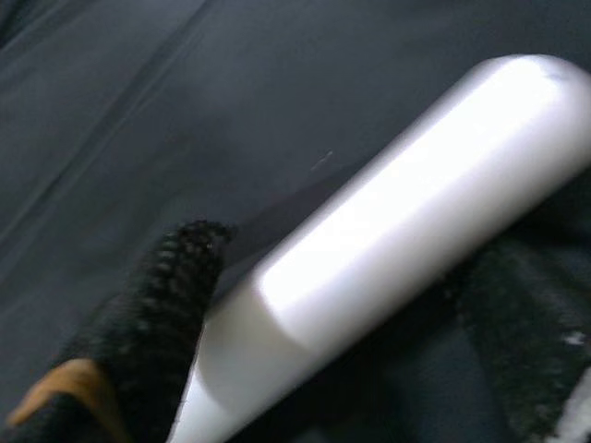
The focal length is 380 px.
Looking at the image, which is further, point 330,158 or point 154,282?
point 330,158

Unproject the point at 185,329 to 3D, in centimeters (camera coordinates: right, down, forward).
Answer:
(-2.0, 2.0, 6.6)

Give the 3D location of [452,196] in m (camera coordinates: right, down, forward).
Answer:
(0.031, -0.004, 0.074)

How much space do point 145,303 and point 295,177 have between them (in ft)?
0.249

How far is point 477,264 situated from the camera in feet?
0.251

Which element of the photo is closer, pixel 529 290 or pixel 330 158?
pixel 529 290

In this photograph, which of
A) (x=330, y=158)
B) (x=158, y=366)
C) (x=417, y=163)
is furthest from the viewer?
(x=330, y=158)

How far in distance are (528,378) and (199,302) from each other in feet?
0.197

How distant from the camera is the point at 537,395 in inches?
2.39

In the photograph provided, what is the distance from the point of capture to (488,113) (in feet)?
0.258

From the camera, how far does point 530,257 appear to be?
0.226 feet

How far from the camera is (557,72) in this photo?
7.5 centimetres

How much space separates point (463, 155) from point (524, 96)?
0.018m

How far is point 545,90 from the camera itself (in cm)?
7.4

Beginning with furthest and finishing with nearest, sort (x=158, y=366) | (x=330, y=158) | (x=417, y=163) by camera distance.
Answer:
(x=330, y=158) > (x=417, y=163) > (x=158, y=366)

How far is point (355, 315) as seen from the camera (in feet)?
0.268

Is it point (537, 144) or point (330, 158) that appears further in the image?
point (330, 158)

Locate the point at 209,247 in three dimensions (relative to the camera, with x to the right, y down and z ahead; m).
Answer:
(-0.019, 0.007, 0.084)

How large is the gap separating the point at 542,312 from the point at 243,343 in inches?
2.32

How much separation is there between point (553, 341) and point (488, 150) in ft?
0.116

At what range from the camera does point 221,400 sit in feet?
0.296

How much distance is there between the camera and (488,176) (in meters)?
0.072
